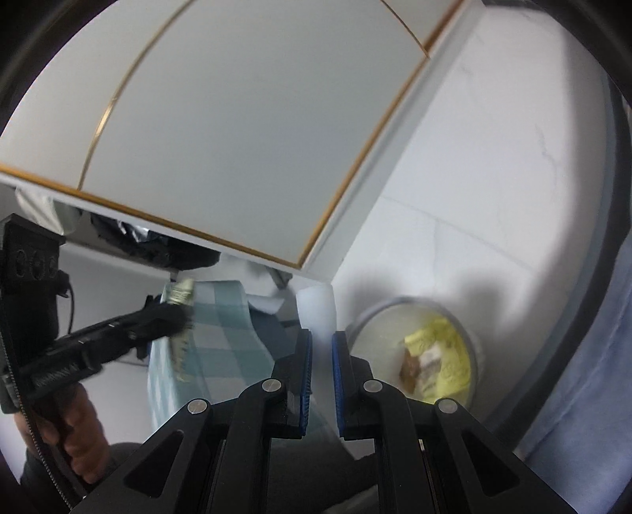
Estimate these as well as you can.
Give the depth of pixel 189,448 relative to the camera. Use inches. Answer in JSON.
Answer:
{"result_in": 2}
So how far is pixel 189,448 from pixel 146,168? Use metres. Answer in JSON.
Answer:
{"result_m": 0.46}
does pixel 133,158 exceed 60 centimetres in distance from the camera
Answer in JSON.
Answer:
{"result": false}
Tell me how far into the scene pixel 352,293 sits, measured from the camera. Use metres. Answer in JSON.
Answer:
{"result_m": 0.65}
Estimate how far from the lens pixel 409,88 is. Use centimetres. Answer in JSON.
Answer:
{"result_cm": 51}
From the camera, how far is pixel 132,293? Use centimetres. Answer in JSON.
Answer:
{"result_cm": 186}
